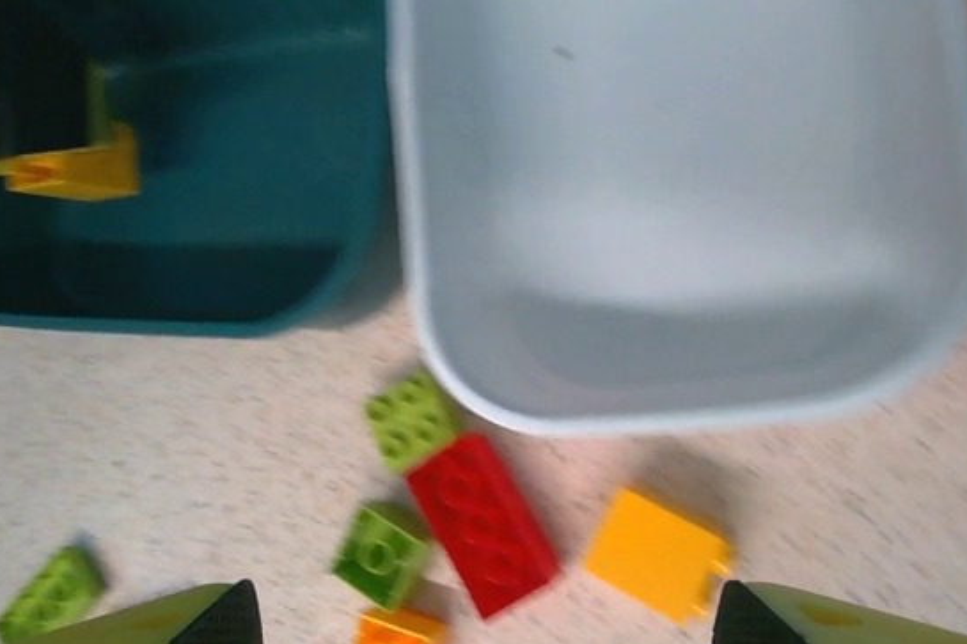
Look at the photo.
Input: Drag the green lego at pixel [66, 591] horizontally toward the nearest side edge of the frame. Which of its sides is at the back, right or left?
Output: right
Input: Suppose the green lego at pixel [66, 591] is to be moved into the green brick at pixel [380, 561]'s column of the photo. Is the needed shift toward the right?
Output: yes
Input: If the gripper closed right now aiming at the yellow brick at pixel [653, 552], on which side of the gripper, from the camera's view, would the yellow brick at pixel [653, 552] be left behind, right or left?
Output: right
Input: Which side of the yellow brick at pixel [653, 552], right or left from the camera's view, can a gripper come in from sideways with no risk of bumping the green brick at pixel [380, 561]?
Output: right
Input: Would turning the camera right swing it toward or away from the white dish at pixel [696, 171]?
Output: toward
